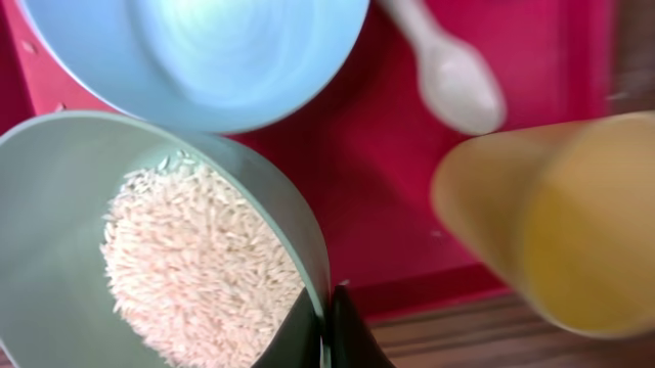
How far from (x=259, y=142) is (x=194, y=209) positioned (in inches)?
2.26

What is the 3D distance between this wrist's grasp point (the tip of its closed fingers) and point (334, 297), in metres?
0.014

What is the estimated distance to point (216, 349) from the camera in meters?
0.124

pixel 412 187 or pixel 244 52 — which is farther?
pixel 412 187

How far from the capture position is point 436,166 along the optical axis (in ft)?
0.606

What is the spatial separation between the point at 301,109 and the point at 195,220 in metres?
0.078

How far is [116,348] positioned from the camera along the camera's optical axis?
0.406ft

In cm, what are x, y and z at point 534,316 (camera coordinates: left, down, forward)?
(-13.4, 8.5, 21.4)

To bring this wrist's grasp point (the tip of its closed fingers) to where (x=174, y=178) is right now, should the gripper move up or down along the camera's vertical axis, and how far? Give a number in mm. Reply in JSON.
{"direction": "up", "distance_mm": 36}

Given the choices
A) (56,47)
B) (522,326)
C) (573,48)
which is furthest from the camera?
(522,326)

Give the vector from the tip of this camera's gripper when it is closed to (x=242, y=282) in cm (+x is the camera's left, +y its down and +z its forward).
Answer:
(3.1, 0.3, 2.8)

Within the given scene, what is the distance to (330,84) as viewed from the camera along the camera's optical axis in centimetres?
17.0

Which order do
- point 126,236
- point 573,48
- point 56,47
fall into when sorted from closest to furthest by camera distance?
1. point 56,47
2. point 126,236
3. point 573,48

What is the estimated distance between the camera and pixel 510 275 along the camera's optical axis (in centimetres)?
11.1

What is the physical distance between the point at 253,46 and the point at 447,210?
0.412ft

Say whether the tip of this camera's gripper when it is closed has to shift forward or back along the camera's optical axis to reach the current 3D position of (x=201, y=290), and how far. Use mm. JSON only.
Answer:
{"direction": "forward", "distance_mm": 32}

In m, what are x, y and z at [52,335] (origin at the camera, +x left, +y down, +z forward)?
(0.095, 0.052, 0.114)

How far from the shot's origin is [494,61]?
18.1 cm

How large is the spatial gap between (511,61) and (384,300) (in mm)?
149

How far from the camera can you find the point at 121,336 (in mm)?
126

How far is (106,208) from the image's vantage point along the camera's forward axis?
5.01 inches

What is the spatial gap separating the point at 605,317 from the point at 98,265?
0.601 ft

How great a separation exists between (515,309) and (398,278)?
85 mm

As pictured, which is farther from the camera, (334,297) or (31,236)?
(31,236)

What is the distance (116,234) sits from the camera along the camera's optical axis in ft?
0.429

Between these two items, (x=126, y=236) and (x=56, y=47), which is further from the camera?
(x=126, y=236)

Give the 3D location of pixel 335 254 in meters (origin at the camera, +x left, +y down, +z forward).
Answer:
(-0.004, 0.038, 0.185)
